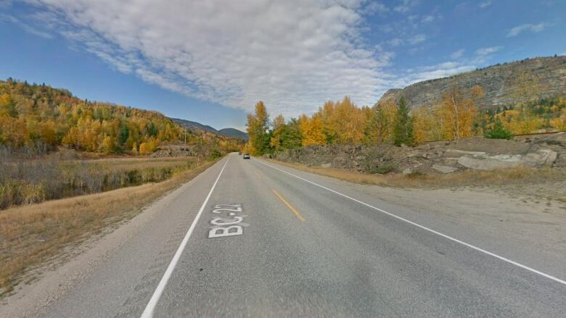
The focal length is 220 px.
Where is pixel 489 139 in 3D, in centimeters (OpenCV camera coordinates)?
(1677, -159, 1798)

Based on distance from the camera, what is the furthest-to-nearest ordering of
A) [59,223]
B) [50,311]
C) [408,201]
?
[408,201], [59,223], [50,311]

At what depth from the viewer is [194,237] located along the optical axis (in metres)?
5.46

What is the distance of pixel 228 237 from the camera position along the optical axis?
212 inches

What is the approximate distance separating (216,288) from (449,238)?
5.37 m

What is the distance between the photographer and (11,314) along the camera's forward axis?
280 cm

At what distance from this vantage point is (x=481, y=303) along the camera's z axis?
2.91 metres

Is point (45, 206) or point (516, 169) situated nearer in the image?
point (45, 206)

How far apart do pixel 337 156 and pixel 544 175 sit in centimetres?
2053

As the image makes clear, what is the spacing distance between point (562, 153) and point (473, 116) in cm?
2929

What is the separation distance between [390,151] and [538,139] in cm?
1126

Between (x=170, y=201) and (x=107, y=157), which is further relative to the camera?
(x=107, y=157)

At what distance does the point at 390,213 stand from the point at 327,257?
438 centimetres

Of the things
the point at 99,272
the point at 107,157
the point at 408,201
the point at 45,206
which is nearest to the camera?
the point at 99,272

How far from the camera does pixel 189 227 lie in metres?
6.20

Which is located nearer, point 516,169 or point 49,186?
point 516,169

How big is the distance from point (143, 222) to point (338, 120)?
44.2 metres

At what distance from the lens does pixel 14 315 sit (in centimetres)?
279

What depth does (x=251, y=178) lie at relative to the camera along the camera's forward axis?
57.6ft

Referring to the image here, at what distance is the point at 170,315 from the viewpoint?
2.72 meters

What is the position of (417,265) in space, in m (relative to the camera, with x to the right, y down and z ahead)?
(2.42, 1.92, 3.98)

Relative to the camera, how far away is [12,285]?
352 cm

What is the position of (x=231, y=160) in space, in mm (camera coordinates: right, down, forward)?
(-11630, 325, 49625)
